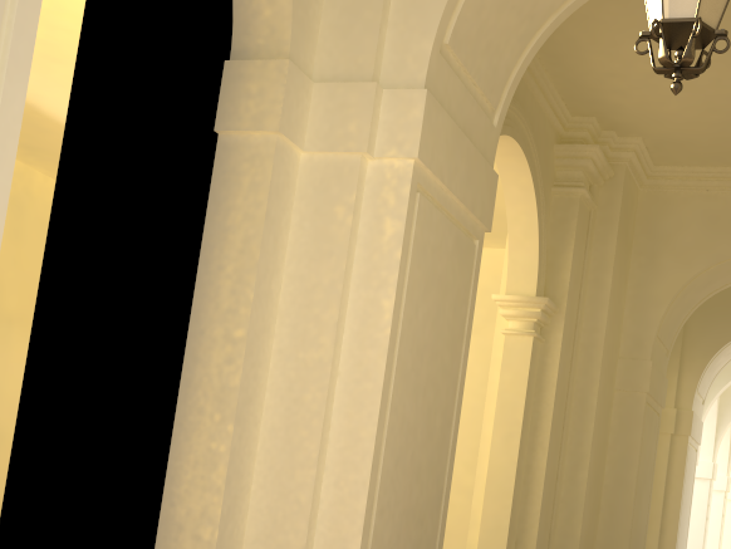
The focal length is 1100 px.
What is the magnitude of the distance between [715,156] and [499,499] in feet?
17.4

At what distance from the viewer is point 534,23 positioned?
7901 millimetres

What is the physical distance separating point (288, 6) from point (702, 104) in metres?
7.26

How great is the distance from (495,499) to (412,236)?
6.48 metres

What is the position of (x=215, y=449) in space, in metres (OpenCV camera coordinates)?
(-0.86, 0.99, 6.31)

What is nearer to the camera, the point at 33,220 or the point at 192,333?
the point at 192,333

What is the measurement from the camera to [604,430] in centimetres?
1397

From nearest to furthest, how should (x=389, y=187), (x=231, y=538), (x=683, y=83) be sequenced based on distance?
1. (x=231, y=538)
2. (x=389, y=187)
3. (x=683, y=83)

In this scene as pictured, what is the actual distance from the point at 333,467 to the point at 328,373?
55cm

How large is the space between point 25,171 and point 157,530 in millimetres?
14845

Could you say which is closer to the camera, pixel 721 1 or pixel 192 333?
pixel 721 1

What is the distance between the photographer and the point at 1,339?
19.5m

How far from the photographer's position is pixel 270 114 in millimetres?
6664

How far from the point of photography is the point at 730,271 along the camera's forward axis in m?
14.9

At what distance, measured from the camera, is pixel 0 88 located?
371 centimetres

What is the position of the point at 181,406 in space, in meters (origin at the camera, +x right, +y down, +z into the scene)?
(-1.06, 0.77, 6.47)

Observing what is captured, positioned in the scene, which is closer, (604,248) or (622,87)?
(622,87)

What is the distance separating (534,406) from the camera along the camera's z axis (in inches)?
510

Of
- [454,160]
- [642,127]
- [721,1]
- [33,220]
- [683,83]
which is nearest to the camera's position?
[721,1]

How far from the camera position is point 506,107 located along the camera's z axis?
26.6 feet

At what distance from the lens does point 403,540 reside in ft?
22.4

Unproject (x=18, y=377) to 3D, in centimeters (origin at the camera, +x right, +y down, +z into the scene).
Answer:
(-604, 184, 1986)

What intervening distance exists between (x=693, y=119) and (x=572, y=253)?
210 cm
